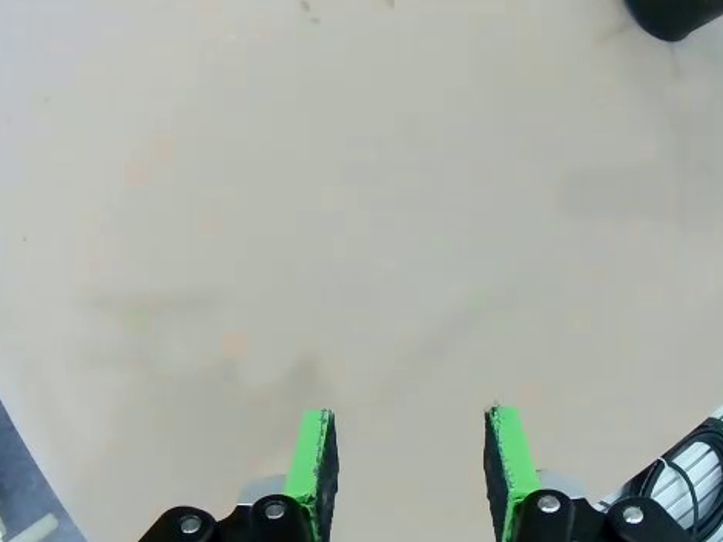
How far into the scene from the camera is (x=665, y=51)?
38.7 cm

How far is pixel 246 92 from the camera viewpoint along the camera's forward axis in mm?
349

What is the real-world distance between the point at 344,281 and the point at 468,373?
0.106m

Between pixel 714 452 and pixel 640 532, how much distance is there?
62.6 cm

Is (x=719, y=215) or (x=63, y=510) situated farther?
(x=63, y=510)

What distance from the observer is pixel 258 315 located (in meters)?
0.352

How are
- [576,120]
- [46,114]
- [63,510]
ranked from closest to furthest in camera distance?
[46,114], [576,120], [63,510]

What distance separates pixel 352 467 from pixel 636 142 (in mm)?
319

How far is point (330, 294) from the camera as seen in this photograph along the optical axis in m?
0.358

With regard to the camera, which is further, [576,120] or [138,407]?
[576,120]

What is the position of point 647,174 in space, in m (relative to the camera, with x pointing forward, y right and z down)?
(0.385, 0.218, -0.076)

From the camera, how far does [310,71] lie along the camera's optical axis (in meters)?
0.354

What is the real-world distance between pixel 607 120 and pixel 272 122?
24.4 centimetres

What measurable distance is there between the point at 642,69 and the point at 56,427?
513 millimetres

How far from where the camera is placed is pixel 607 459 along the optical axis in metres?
0.385

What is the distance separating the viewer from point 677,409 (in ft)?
1.289

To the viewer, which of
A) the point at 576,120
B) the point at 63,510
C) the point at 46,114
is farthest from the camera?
the point at 63,510

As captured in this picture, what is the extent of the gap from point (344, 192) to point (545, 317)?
164 millimetres

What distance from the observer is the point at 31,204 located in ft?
1.090

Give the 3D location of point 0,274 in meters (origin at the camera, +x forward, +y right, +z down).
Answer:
(0.330, -0.251, 0.000)

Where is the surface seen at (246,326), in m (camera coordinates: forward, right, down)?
(0.352, -0.074, 0.035)

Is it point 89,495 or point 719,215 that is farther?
point 719,215

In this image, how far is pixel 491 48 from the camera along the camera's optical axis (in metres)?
0.368
